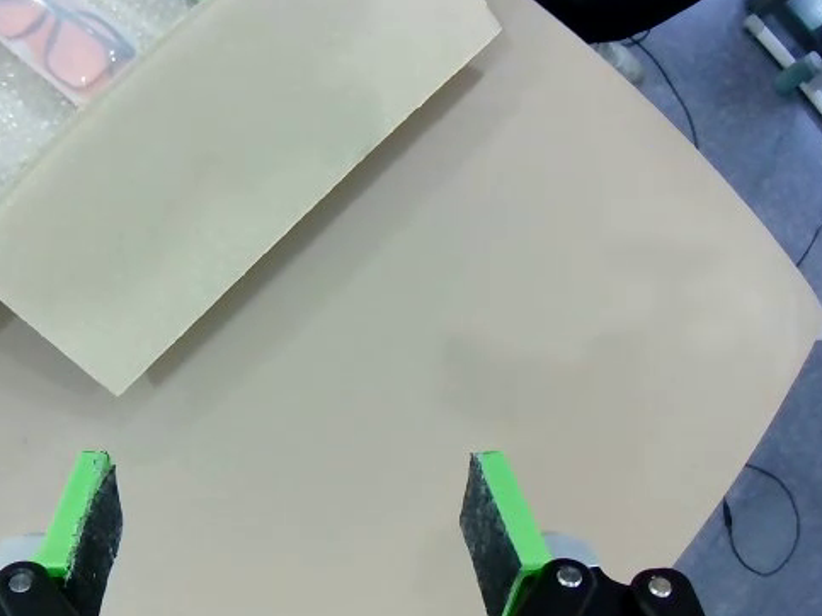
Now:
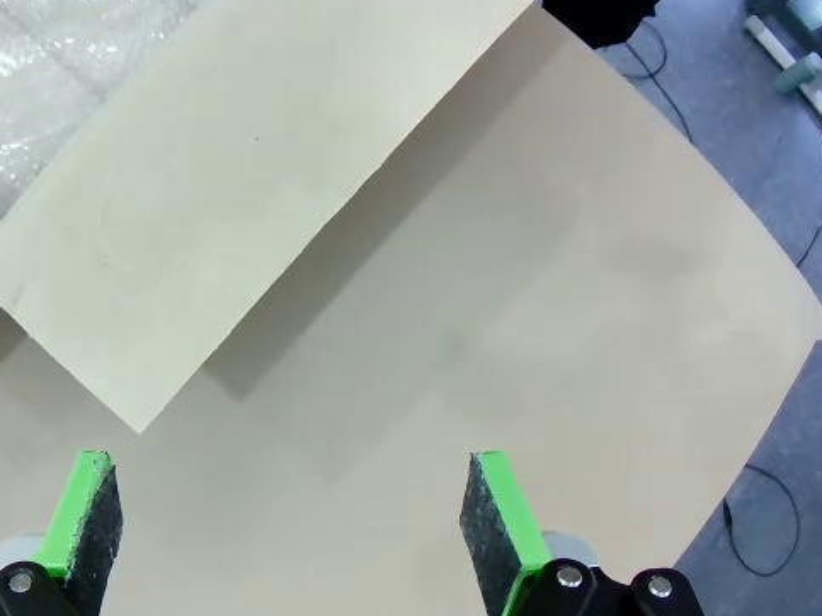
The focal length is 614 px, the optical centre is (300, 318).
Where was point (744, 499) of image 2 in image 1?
[744, 498]
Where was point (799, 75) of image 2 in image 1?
[798, 74]
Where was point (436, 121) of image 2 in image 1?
[434, 121]
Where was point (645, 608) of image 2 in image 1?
on the gripper
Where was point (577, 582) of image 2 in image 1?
on the gripper
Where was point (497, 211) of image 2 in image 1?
[496, 211]
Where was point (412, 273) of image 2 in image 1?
[411, 272]
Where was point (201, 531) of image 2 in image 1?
[200, 531]
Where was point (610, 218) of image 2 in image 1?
[608, 218]
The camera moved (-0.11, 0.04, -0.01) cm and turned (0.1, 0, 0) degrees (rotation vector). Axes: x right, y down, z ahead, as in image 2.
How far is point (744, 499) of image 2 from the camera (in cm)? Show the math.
Same point in image 1: (744, 498)
Lens distortion: too large to triangulate
Estimated depth ≈ 115.7 cm
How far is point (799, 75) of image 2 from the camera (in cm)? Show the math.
Same point in image 1: (798, 74)
Lens distortion: too large to triangulate
Estimated depth ≈ 111.2 cm
